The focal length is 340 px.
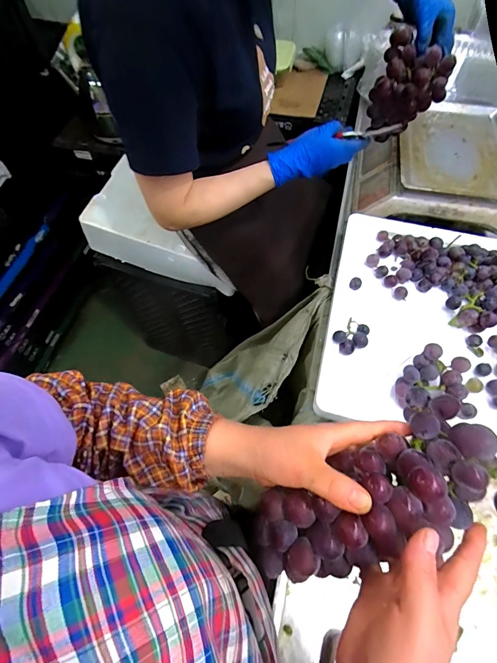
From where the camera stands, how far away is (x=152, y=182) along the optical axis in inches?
20.19

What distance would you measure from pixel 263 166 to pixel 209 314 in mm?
574

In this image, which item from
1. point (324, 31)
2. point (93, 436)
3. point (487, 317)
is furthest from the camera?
point (324, 31)

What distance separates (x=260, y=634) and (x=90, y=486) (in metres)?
0.219

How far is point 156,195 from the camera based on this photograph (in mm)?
532

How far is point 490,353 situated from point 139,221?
0.832m

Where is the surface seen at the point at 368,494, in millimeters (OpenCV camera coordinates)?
(93, 127, 266)

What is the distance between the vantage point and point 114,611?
180mm

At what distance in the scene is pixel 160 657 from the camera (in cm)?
17.8

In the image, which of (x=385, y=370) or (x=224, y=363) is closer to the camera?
(x=385, y=370)

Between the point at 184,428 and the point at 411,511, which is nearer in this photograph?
the point at 411,511

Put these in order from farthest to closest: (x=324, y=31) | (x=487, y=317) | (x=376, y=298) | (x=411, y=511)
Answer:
(x=324, y=31), (x=376, y=298), (x=487, y=317), (x=411, y=511)

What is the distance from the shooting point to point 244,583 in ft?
1.093

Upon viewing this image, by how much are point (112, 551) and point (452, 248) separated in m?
0.732

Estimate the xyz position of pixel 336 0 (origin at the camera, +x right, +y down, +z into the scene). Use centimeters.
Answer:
(26.8, -100.7, 103.9)

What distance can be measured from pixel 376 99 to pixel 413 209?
0.213 m

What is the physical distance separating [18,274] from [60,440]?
1.269 metres

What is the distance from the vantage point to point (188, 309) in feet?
3.606

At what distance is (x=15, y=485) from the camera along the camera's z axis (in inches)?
7.63

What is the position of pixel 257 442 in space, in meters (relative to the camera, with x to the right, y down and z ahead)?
(0.008, 0.103, 0.316)

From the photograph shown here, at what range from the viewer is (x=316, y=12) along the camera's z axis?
1072mm

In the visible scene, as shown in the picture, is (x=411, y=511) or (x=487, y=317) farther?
(x=487, y=317)

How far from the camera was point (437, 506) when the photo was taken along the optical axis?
0.264m
